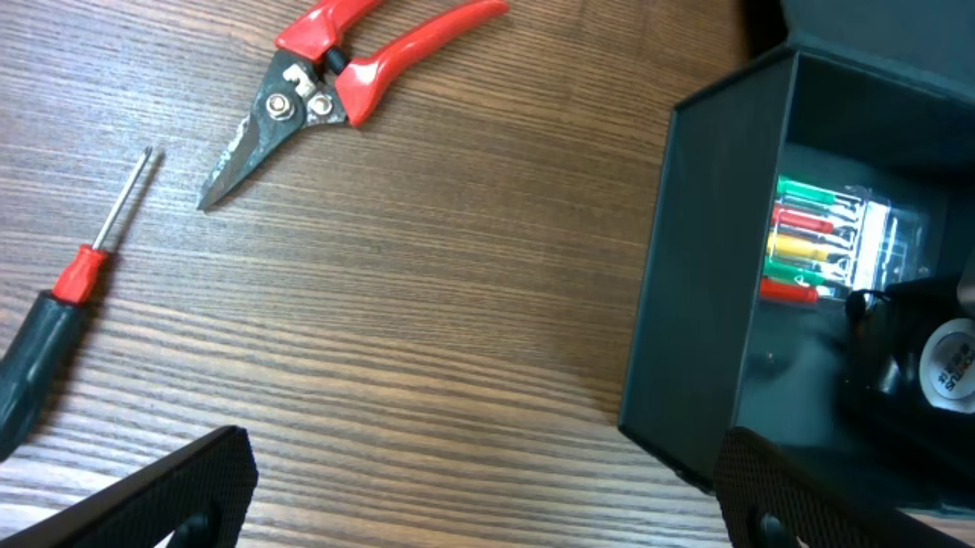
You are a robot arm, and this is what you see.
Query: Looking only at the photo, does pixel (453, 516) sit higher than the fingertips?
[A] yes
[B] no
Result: [B]
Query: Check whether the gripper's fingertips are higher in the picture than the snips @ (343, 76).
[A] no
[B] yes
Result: [A]
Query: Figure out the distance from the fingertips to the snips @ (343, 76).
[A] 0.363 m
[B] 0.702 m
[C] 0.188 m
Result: [C]
